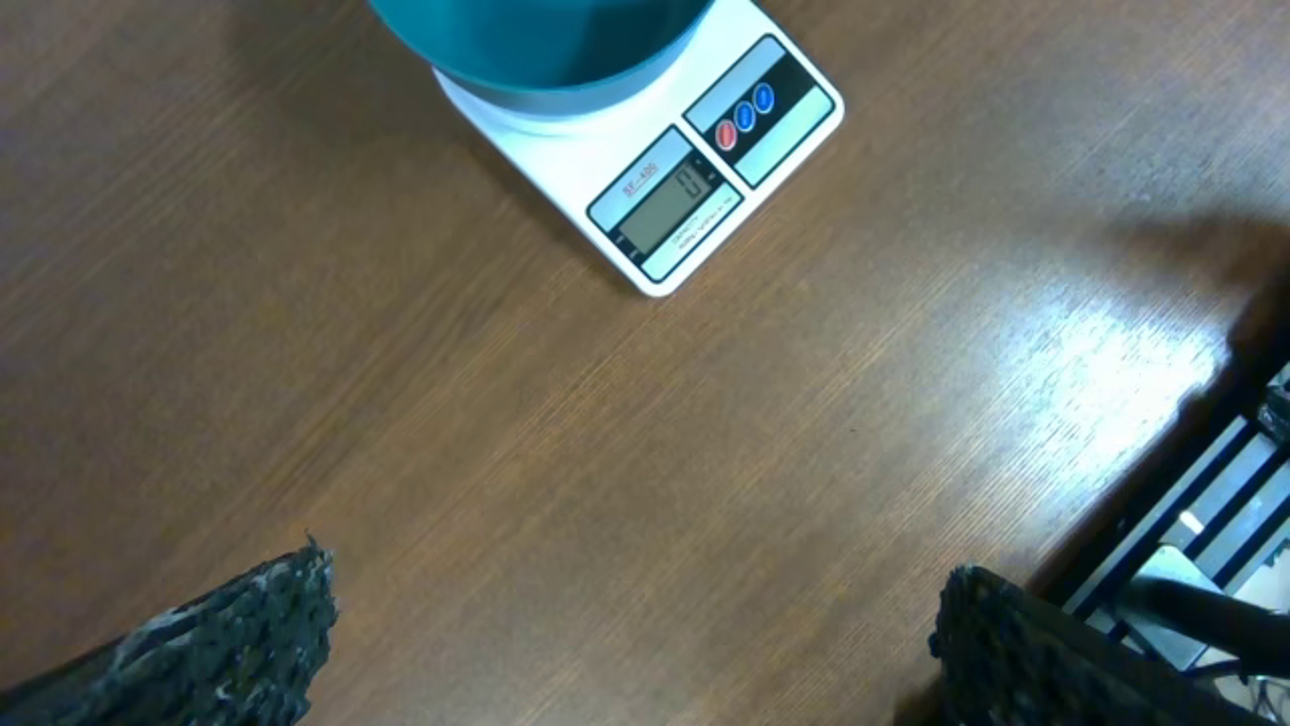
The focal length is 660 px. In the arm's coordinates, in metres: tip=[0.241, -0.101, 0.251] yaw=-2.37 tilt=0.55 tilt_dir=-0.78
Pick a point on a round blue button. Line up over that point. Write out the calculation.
Round blue button: pixel (762, 93)
Going straight down, the gripper lands at: (650, 471)
Gap right in the image ≈ 0.059 m
Gap up in the image ≈ 0.203 m
Image right, in the arm's axes = (cos(yaw), sin(yaw)) = (cos(-2.37), sin(-2.37)) = (-0.717, -0.697)
Image up, in the arm's axes = (-sin(yaw), cos(yaw)) = (0.697, -0.717)
Move = gap right × image right + gap up × image up = 0.059 × (-0.717, -0.697) + 0.203 × (0.697, -0.717) = (0.099, -0.187) m
Goal = tip + move = (0.241, -0.101) + (0.099, -0.187) = (0.340, -0.288) m
Distance to move = √(0.099² + (-0.187)²) = 0.212 m
Lined up before moving (within 0.02 m)? 0.212 ≥ 0.02, so no
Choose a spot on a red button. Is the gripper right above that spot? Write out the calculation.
Red button: pixel (728, 134)
Going straight down, the gripper lands at: (650, 471)
Gap right in the image ≈ 0.041 m
Gap up in the image ≈ 0.180 m
Image right, in the arm's axes = (cos(yaw), sin(yaw)) = (cos(-2.37), sin(-2.37)) = (-0.717, -0.697)
Image up, in the arm's axes = (-sin(yaw), cos(yaw)) = (0.697, -0.717)
Move = gap right × image right + gap up × image up = 0.041 × (-0.717, -0.697) + 0.180 × (0.697, -0.717) = (0.096, -0.158) m
Goal = tip + move = (0.241, -0.101) + (0.096, -0.158) = (0.337, -0.259) m
Distance to move = √(0.096² + (-0.158)²) = 0.185 m
Lined up (within 0.02 m)? 0.185 ≥ 0.02, so no
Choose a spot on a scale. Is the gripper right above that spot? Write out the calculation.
Scale: pixel (660, 168)
Going straight down, the gripper lands at: (650, 471)
Gap right in the image ≈ 0.004 m
Gap up in the image ≈ 0.161 m
Image right, in the arm's axes = (cos(yaw), sin(yaw)) = (cos(-2.37), sin(-2.37)) = (-0.717, -0.697)
Image up, in the arm's axes = (-sin(yaw), cos(yaw)) = (0.697, -0.717)
Move = gap right × image right + gap up × image up = 0.004 × (-0.717, -0.697) + 0.161 × (0.697, -0.717) = (0.109, -0.118) m
Goal = tip + move = (0.241, -0.101) + (0.109, -0.118) = (0.350, -0.219) m
Distance to move = √(0.109² + (-0.118)²) = 0.161 m
Lined up (within 0.02 m)? 0.161 ≥ 0.02, so no
